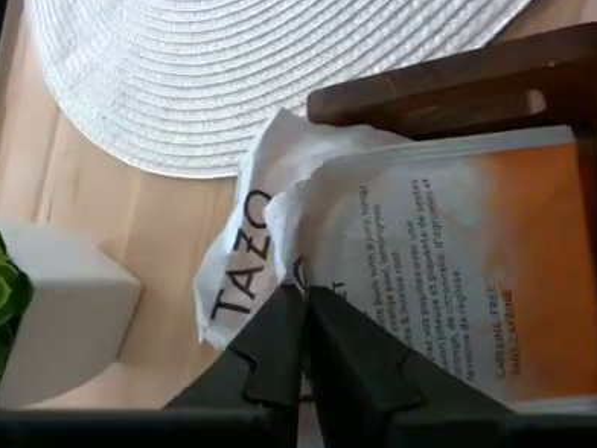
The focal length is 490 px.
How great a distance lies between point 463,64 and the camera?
114 millimetres

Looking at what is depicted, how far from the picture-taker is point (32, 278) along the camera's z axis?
0.18 metres

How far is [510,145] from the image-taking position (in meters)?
0.11

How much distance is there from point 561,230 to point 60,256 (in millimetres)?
199

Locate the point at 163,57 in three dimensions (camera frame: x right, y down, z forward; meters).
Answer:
(-0.070, -0.086, 0.251)

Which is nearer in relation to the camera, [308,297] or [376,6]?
[308,297]

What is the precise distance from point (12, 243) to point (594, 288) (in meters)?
0.21

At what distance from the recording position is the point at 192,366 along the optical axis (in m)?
0.23

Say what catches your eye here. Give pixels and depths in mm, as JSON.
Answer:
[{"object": "orange-and-white tea sachet", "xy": [460, 278], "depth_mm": 110}, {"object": "wooden divided tray", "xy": [491, 78], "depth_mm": 111}]

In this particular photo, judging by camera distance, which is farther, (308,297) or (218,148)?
(218,148)

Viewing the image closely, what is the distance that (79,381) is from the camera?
23.5cm

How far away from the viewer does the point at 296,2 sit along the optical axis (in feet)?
0.69

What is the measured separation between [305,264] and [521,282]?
0.153 feet

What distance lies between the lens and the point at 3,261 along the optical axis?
17.3 cm

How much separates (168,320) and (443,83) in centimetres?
17.6

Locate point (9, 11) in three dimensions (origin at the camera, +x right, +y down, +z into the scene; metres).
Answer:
(-0.206, -0.152, 0.336)

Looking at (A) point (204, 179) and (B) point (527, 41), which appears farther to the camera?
(A) point (204, 179)

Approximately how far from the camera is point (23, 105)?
31.9cm
